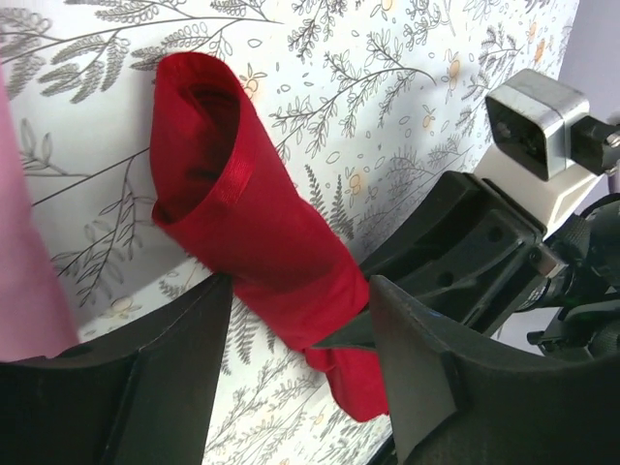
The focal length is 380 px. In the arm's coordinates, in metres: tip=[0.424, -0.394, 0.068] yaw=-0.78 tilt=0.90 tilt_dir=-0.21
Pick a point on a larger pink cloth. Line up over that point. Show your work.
Larger pink cloth: pixel (37, 326)
Going straight down, the gripper lands at: (283, 273)
Offset right in the picture ≈ -0.081 m
Offset up in the picture ≈ 0.002 m
Picture right, in the arm's axes = (cos(yaw), sin(yaw)) = (cos(-0.78), sin(-0.78)) = (0.711, -0.703)
Picture up, in the arm's axes = (-sin(yaw), cos(yaw)) = (0.703, 0.711)
Move = offset right × picture right + offset up × picture up = -0.081 × (0.711, -0.703) + 0.002 × (0.703, 0.711) = (-0.056, 0.058) m
Target = tip + move = (0.424, -0.394) + (-0.056, 0.058) = (0.368, -0.336) m
Length of the move = √((-0.056)² + 0.058²) = 0.081 m
Already lined up (within 0.02 m)? 0.081 ≥ 0.02, so no
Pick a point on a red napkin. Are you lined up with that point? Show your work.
Red napkin: pixel (229, 203)
Going straight down, the gripper lands at: (283, 273)
Offset right in the picture ≈ -0.022 m
Offset up in the picture ≈ 0.035 m
Picture right, in the arm's axes = (cos(yaw), sin(yaw)) = (cos(-0.78), sin(-0.78)) = (0.711, -0.703)
Picture up, in the arm's axes = (-sin(yaw), cos(yaw)) = (0.703, 0.711)
Move = offset right × picture right + offset up × picture up = -0.022 × (0.711, -0.703) + 0.035 × (0.703, 0.711) = (0.009, 0.040) m
Target = tip + move = (0.424, -0.394) + (0.009, 0.040) = (0.433, -0.354) m
Length of the move = √(0.009² + 0.040²) = 0.041 m
Lined up (within 0.02 m)? 0.041 ≥ 0.02, so no
